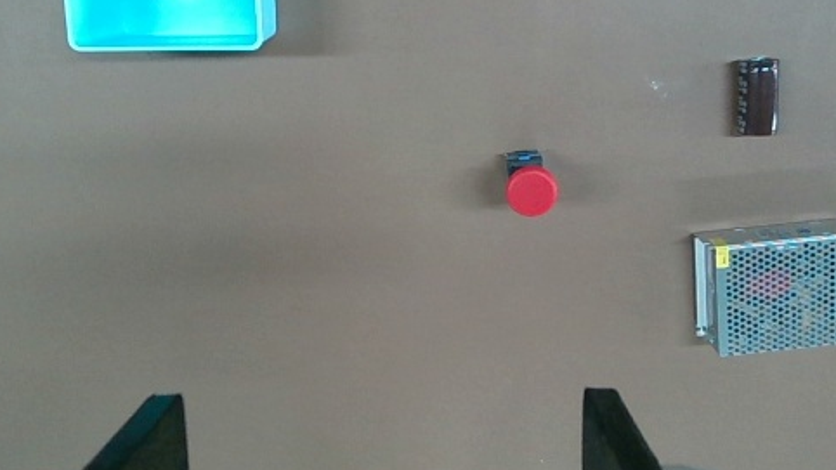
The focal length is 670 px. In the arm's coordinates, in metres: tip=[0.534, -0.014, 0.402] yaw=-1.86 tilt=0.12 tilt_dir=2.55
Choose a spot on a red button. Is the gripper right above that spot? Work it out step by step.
Red button: pixel (531, 188)
Going straight down, the gripper lands at: (435, 127)
Offset right in the image ≈ 0.073 m
Offset up in the image ≈ -0.035 m
Image right, in the arm's axes = (cos(yaw), sin(yaw)) = (cos(-1.86), sin(-1.86)) = (-0.285, -0.958)
Image up, in the arm's axes = (-sin(yaw), cos(yaw)) = (0.958, -0.285)
Move = offset right × image right + offset up × image up = 0.073 × (-0.285, -0.958) + (-0.035) × (0.958, -0.285) = (-0.054, -0.060) m
Goal = tip + move = (0.534, -0.014) + (-0.054, -0.060) = (0.480, -0.074) m
Length of the move = √((-0.054)² + (-0.060)²) = 0.081 m
Lined up (within 0.02 m)? 0.081 ≥ 0.02, so no
